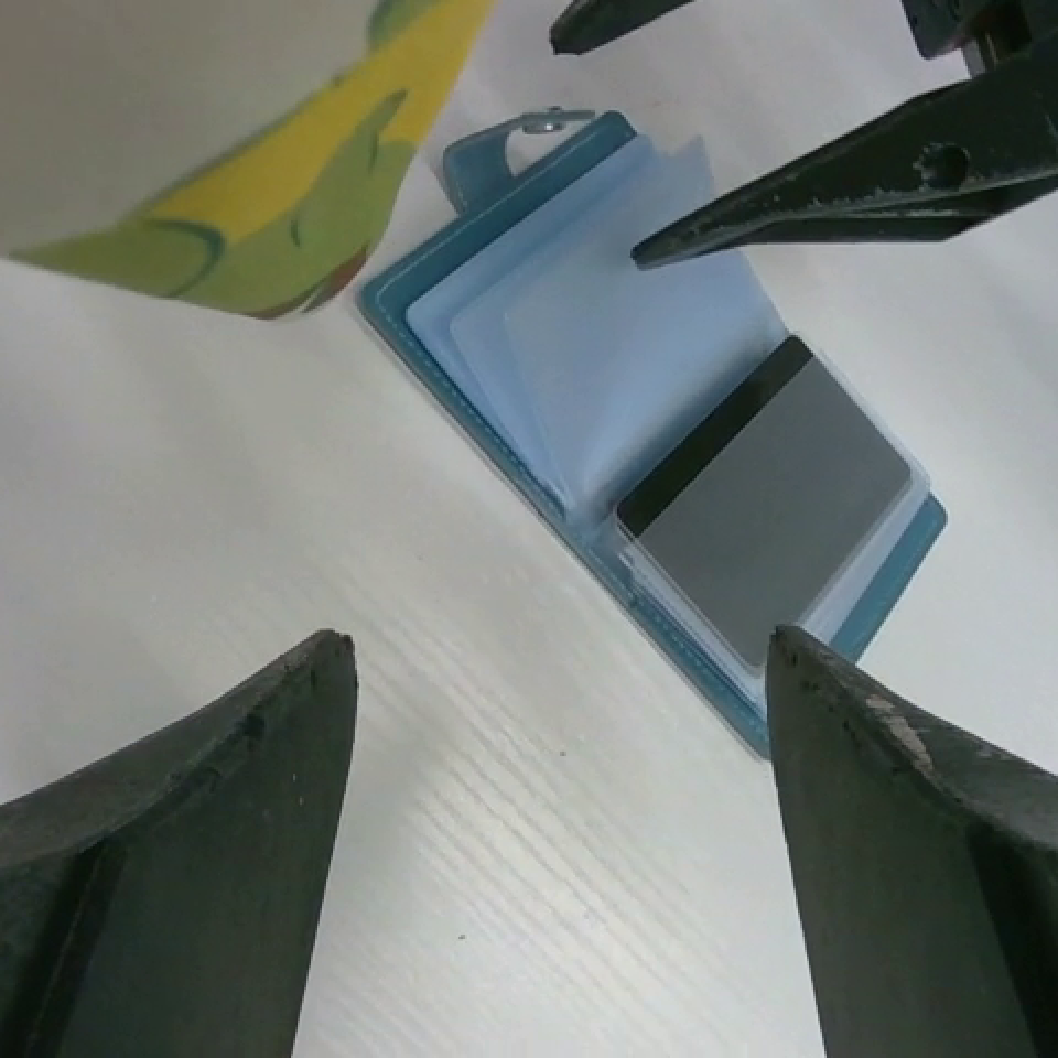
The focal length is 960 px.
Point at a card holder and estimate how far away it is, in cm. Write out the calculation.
Position in the image: (715, 472)
Edges: (456, 146), (879, 622)
Span in the image = √((879 − 456)² + (622 − 146)²) = 637 px
Real span ≈ 17.1 cm
Distance = focal length × real span ÷ span in the image = 960 × 17.1 ÷ 637 = 25.8 cm
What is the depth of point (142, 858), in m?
0.074
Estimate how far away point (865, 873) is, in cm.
9.9
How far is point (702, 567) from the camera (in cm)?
23.8
